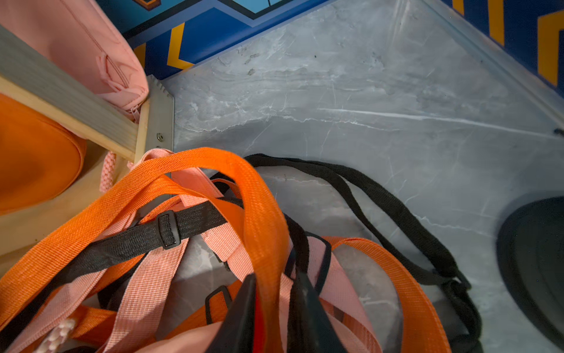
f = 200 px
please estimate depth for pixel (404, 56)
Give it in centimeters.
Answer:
26.9 cm
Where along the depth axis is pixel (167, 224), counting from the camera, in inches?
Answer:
7.0 in
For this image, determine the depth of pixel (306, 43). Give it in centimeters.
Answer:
33.0 cm
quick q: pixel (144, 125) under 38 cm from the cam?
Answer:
yes
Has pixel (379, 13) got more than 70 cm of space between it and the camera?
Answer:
no
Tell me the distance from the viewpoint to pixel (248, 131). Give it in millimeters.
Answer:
290 mm
